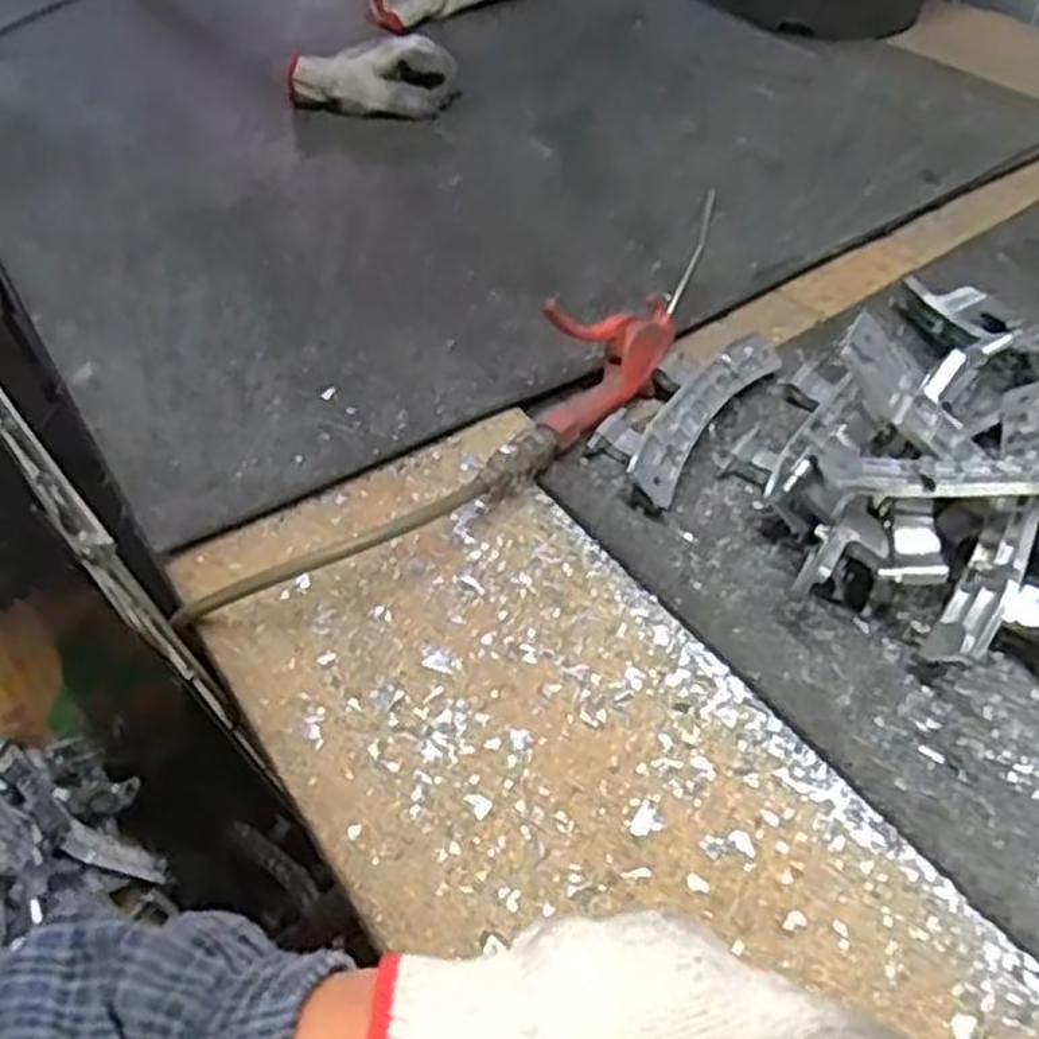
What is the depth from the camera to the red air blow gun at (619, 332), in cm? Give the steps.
Edge pixels: (712, 188), (559, 450)
True span across the line of sight ≈ 18.8 cm
Apparent span = √((712 - 559)² + (450 - 188)²) = 303 px
Focal length ≈ 960 px
Depth = focal length × true span / apparent span = 960 × 18.8 / 303 = 59.6 cm
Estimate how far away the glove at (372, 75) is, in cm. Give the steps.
Edge pixels: (288, 75), (457, 75)
True span across the line of sight ≈ 15.9 cm
Apparent span = 457 - 288 = 169 px
Depth = focal length × true span / apparent span = 960 × 15.9 / 169 = 90.3 cm
